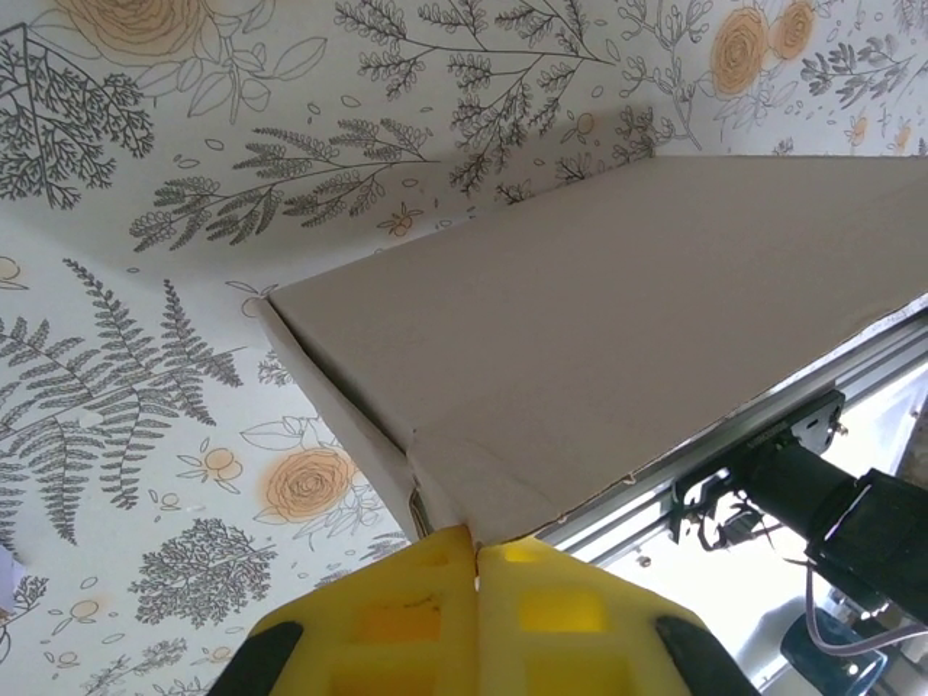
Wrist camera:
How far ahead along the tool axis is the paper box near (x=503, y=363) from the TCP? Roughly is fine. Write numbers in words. forty-two millimetres
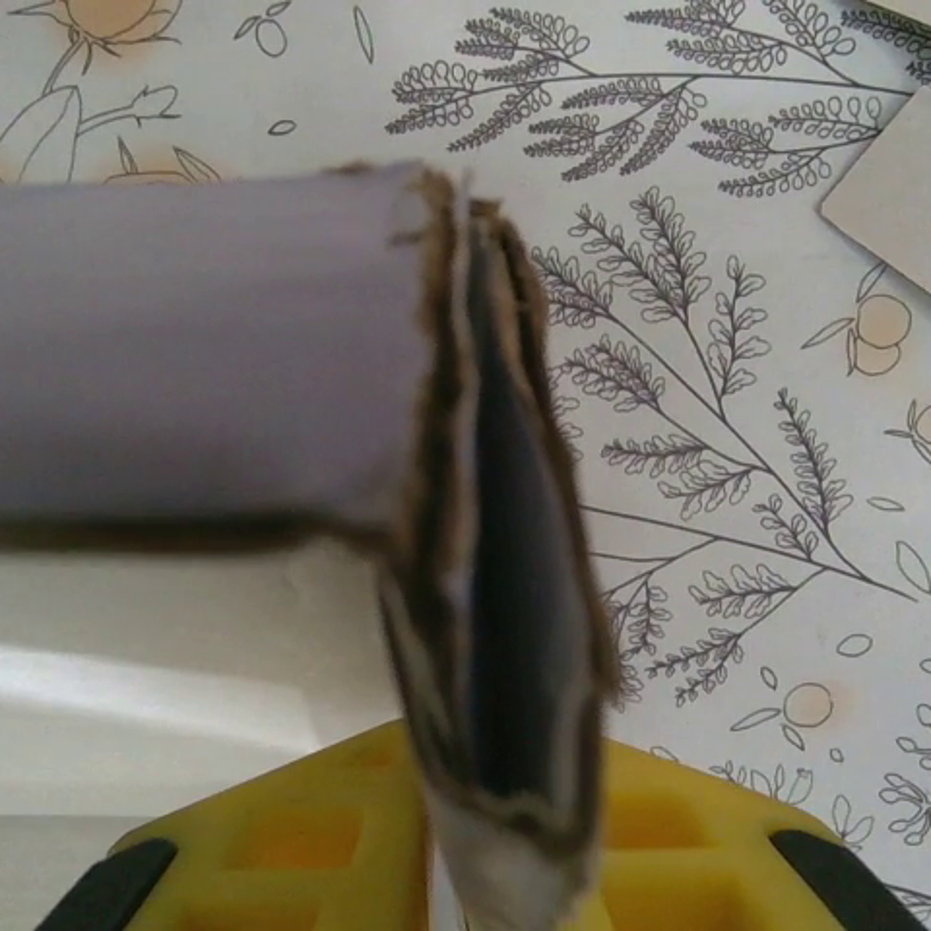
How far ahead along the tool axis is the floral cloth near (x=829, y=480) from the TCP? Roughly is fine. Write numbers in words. forty-eight millimetres
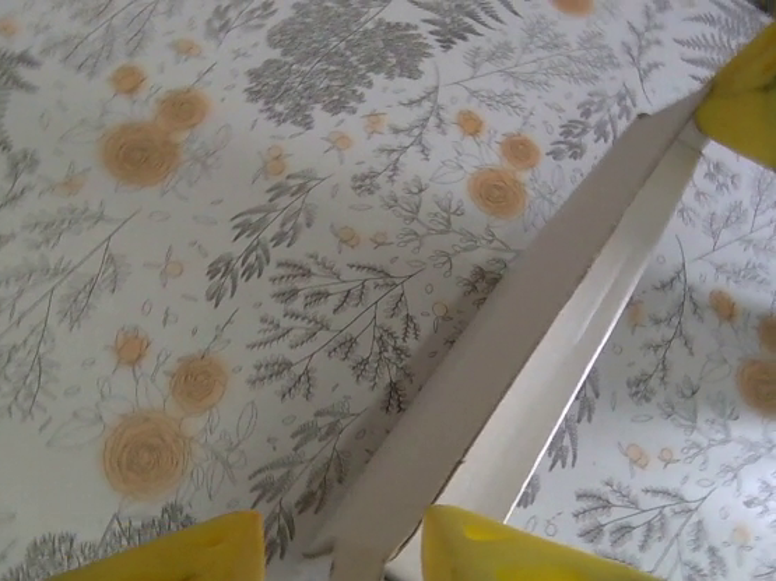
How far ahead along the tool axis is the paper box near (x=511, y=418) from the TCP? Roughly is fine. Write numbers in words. fifty millimetres
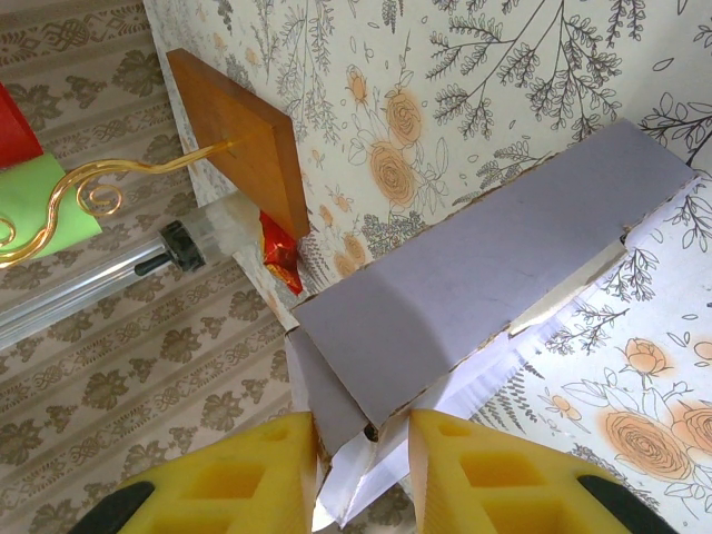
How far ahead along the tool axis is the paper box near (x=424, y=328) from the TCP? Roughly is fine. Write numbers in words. ten millimetres
